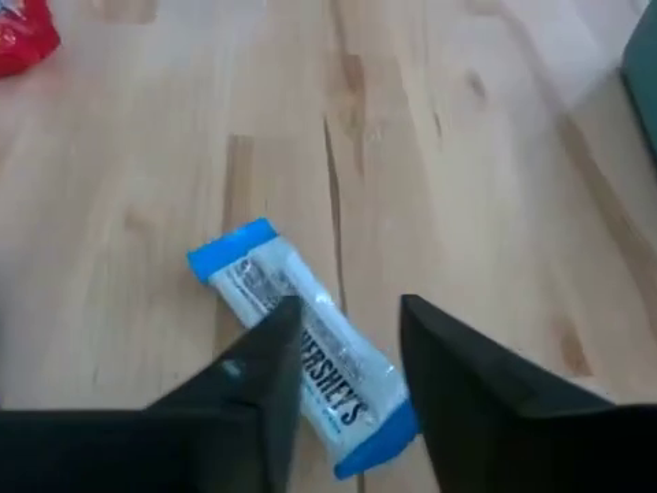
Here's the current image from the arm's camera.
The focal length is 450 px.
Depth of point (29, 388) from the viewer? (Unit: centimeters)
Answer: 13.2 cm
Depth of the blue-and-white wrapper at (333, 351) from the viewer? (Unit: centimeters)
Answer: 12.0 cm
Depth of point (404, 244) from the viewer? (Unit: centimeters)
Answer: 17.7 cm
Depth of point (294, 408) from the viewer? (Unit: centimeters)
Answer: 8.5 cm
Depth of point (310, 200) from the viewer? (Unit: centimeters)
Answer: 18.3 cm
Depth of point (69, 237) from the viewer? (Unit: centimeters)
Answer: 16.1 cm
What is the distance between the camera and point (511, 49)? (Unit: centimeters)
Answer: 26.1 cm
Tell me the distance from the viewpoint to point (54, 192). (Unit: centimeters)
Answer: 17.0 cm
